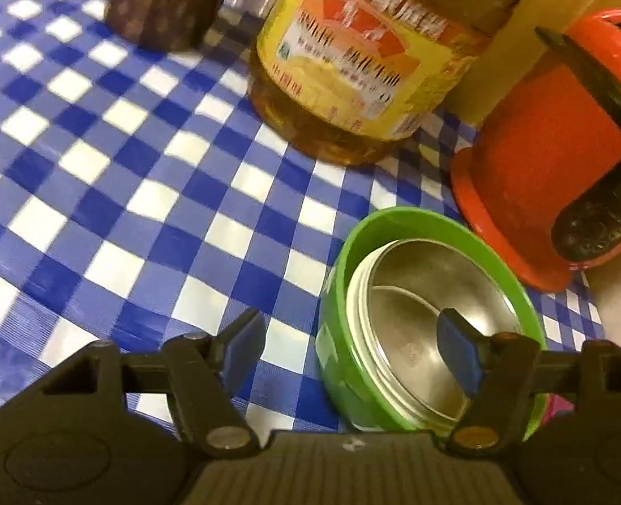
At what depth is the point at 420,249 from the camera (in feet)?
0.787

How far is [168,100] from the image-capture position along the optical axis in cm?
31.0

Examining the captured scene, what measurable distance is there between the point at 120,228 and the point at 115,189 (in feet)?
0.097

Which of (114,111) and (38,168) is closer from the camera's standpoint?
(38,168)

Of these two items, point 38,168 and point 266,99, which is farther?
point 266,99

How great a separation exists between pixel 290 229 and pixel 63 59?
234mm

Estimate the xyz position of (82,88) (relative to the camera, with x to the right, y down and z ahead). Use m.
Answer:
(-0.178, -0.120, 0.272)

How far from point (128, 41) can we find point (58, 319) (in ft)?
0.857

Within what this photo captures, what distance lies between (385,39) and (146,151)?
182mm

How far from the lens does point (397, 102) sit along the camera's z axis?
30.1cm

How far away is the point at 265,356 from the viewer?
23.7cm

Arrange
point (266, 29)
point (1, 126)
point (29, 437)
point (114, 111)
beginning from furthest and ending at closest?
point (266, 29), point (114, 111), point (1, 126), point (29, 437)

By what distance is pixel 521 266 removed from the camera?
1.281 feet

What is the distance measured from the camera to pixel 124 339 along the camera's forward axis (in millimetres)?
205

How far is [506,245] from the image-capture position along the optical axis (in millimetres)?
392

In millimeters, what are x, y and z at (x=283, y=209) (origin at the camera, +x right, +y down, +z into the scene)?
(-20, -31, 306)

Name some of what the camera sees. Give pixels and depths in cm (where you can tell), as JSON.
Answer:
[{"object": "red cooker", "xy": [590, 150], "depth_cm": 28.7}, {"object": "green bowl", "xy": [429, 320]}, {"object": "checked cloth", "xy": [52, 173], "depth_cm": 22.8}, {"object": "oil jug", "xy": [392, 42], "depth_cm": 25.7}]

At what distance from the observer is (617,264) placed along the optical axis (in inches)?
17.77
